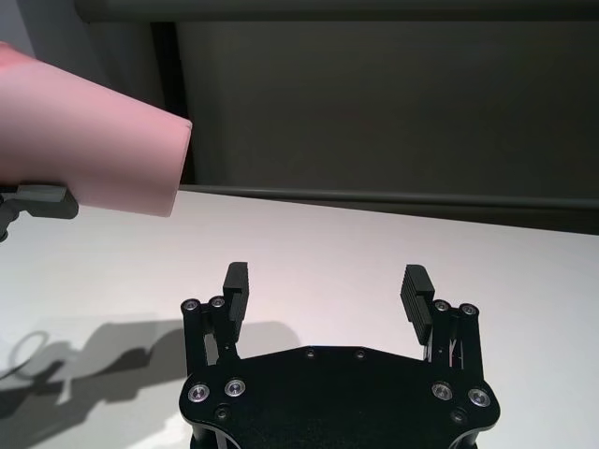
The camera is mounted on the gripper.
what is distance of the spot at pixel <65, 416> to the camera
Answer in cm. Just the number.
22.9
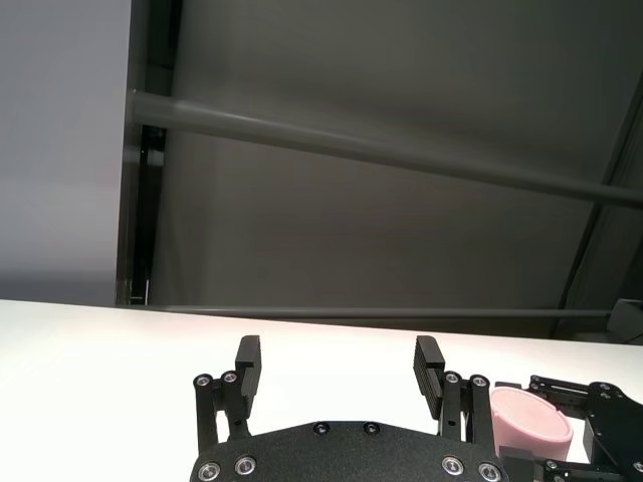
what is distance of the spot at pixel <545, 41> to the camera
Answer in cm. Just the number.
101.7
